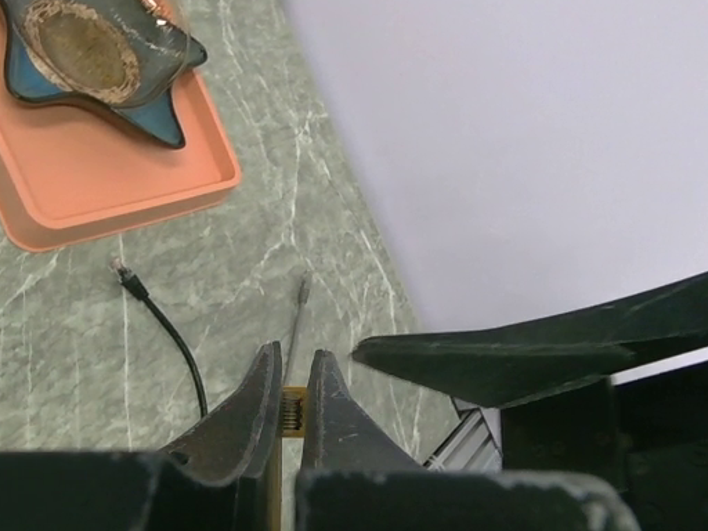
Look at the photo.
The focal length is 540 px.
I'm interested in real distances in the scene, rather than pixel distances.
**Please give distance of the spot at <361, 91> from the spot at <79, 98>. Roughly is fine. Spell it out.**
Forty-six centimetres

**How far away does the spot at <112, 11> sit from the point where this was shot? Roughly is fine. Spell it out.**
Fifty centimetres

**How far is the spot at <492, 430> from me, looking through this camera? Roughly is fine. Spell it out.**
Eighty-two centimetres

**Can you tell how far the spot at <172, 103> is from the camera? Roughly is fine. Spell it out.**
Forty-nine centimetres

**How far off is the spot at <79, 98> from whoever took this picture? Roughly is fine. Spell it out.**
Forty-two centimetres

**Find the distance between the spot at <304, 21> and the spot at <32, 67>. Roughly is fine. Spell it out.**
Forty-eight centimetres

